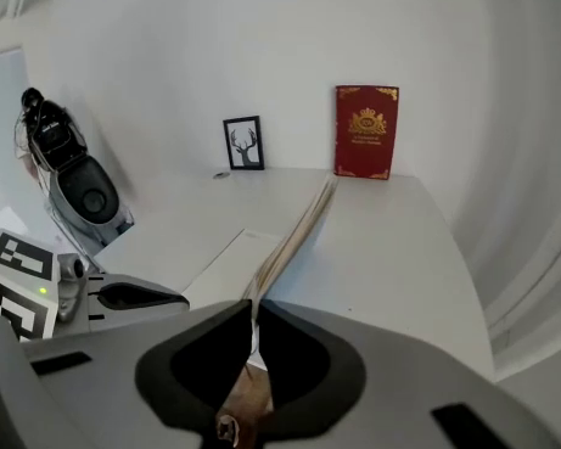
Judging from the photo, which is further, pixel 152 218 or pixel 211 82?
pixel 211 82

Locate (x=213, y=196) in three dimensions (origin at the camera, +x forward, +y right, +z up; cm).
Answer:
(53.0, -20.4, 8.5)

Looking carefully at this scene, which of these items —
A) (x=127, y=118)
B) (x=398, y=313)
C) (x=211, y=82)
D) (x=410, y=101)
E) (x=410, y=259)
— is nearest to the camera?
(x=398, y=313)

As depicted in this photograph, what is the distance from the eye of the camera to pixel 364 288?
0.844ft

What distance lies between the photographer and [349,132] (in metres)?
0.483

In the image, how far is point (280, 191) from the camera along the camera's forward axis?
518 mm

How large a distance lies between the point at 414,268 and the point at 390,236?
8.1 centimetres

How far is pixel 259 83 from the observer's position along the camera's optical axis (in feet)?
1.627

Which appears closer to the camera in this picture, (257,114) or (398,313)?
(398,313)

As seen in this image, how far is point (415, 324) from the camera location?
20.4 cm

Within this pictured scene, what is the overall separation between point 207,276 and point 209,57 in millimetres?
705

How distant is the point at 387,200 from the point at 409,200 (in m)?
0.063

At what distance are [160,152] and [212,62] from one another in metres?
0.559

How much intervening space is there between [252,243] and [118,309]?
0.254 metres

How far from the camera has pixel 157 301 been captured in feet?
0.484

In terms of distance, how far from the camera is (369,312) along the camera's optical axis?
0.229 metres

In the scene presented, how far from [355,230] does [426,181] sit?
0.397m

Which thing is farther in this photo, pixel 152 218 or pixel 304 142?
pixel 304 142

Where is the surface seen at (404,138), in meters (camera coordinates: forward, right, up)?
(0.474, 0.381, 0.251)

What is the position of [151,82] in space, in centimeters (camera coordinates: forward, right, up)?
(56.6, -56.9, 64.3)

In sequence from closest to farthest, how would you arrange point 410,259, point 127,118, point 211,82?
point 410,259
point 211,82
point 127,118

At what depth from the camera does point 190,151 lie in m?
0.741

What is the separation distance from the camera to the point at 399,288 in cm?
24.9
